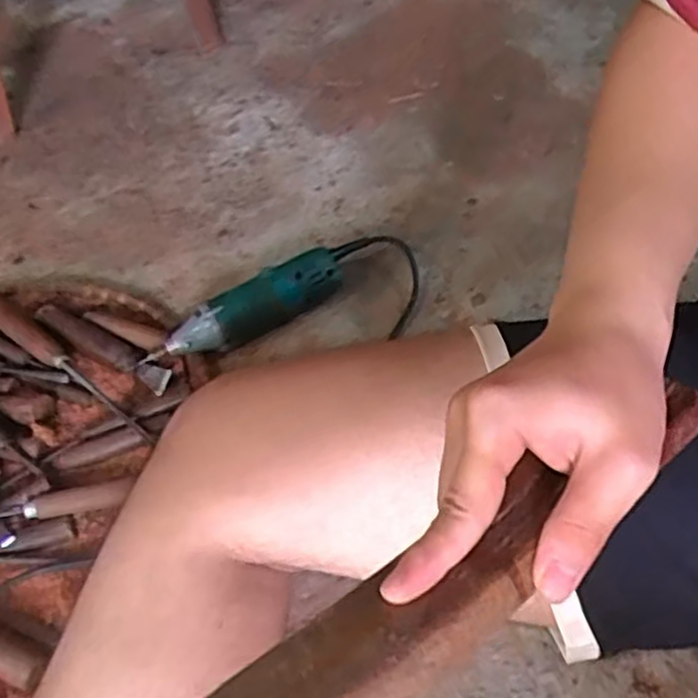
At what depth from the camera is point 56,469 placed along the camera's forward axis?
24.46 inches

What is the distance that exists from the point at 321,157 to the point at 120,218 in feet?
0.819

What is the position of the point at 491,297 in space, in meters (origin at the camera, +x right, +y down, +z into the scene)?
(0.145, -0.052, 0.720)

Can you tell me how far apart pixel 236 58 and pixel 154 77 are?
11.1 cm

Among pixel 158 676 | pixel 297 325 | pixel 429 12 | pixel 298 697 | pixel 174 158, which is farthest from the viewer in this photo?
pixel 429 12

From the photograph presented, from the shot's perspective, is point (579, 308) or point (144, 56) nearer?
point (579, 308)

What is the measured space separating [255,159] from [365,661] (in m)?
0.724

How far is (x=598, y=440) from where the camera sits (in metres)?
0.269

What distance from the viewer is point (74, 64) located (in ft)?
2.871

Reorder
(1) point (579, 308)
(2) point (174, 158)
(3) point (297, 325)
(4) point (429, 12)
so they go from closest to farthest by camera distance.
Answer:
(1) point (579, 308) → (3) point (297, 325) → (2) point (174, 158) → (4) point (429, 12)

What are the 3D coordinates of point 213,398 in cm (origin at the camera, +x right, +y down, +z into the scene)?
(-9.2, 3.3, 48.0)

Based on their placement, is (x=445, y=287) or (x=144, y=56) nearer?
(x=445, y=287)

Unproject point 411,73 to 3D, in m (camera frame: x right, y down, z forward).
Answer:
(0.084, -0.367, 0.947)

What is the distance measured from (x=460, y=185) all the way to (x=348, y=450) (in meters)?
0.477

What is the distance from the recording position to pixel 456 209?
79.8cm

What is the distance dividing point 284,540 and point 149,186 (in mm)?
545

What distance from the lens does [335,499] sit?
43.4 cm

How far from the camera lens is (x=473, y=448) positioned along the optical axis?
27.3 cm

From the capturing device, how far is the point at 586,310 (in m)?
0.305

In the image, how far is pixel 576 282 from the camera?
1.056ft

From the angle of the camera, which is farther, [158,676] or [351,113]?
[351,113]

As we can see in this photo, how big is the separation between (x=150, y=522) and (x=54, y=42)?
0.690 meters

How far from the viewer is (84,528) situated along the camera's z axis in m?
0.590
